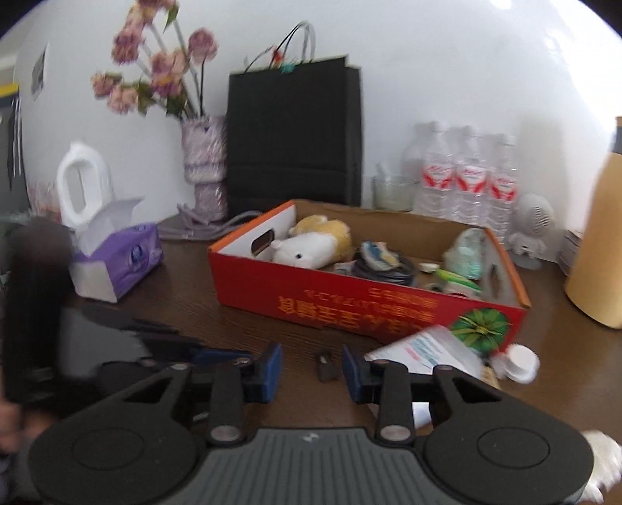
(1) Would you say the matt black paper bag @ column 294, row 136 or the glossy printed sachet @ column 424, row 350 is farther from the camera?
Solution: The matt black paper bag.
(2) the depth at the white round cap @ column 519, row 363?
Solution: About 21.5 cm.
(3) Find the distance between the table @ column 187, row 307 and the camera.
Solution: About 33.1 cm.
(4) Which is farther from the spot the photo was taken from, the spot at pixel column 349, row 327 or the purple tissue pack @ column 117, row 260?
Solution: The purple tissue pack @ column 117, row 260.
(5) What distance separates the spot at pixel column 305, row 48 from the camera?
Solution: About 44.9 cm.
